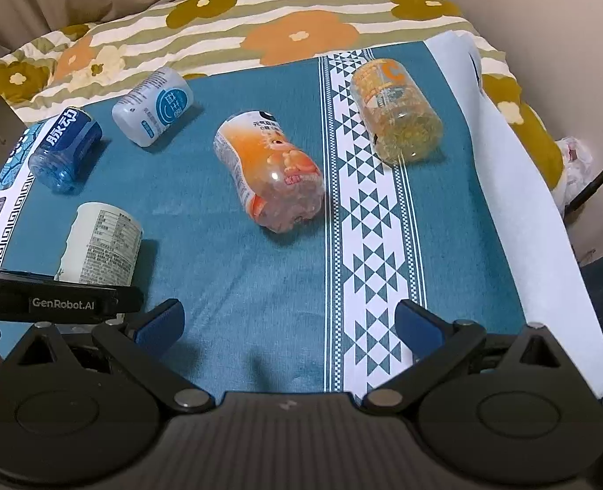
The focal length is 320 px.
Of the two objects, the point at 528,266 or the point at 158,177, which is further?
the point at 158,177

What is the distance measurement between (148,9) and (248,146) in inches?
50.96

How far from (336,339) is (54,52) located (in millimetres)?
1608

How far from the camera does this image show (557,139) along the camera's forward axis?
0.601 metres

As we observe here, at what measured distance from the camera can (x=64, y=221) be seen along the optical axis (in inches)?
11.47

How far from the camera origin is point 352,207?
0.829ft

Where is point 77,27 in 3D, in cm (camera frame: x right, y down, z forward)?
(-106.2, -102.3, 103.5)

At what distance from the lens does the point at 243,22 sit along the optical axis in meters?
0.762

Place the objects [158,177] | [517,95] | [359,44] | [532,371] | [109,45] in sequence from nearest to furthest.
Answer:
[532,371]
[158,177]
[517,95]
[359,44]
[109,45]

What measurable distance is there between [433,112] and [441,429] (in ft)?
0.762

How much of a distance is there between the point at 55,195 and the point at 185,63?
0.574 metres

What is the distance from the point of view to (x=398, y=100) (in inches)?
8.83

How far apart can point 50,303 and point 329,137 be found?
0.257 m

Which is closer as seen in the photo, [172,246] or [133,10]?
[172,246]

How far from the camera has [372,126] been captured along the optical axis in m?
0.244

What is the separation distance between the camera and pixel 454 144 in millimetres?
266

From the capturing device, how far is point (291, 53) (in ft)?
2.179

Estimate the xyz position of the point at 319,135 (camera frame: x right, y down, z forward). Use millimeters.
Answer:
(17, -101, 291)

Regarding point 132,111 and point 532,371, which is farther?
point 132,111

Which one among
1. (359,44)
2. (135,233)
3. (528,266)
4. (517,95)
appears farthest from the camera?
(359,44)

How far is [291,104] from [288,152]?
132mm

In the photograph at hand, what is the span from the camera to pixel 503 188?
0.190 meters

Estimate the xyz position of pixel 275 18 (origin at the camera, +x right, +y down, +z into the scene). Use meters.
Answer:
(-0.065, -0.617, 0.747)
